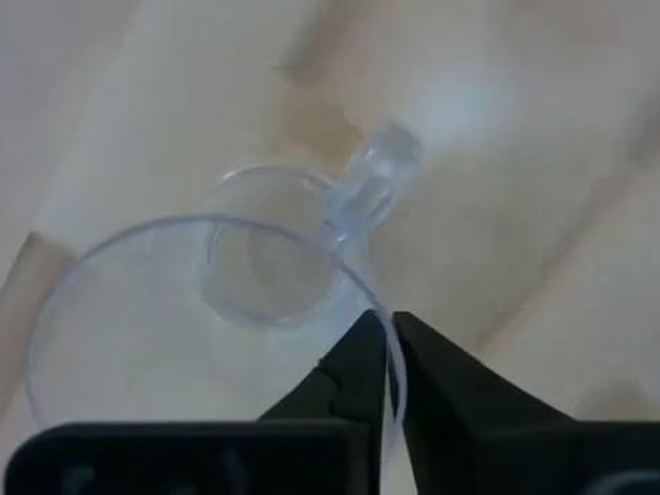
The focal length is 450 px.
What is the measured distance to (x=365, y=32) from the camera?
6.10 inches

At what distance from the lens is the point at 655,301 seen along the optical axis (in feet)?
0.60

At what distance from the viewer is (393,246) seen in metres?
0.18

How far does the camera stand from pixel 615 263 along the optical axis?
0.18 metres

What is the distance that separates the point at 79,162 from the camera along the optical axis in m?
0.17

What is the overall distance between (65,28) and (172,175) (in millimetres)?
60

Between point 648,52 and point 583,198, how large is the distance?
0.182 ft

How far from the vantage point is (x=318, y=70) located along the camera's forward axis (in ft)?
0.52

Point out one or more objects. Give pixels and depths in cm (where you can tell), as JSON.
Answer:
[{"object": "handle", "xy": [371, 179], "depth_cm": 17.0}, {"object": "small clear glass cup", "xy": [220, 275]}]

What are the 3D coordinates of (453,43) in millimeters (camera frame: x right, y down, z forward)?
(44, -72, 156)

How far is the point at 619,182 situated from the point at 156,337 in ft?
0.65

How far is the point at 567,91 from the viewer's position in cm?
16.0

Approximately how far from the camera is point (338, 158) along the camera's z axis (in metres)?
0.17

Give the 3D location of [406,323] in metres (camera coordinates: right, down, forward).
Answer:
(0.017, 0.016, 0.095)

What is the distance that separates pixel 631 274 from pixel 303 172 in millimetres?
143
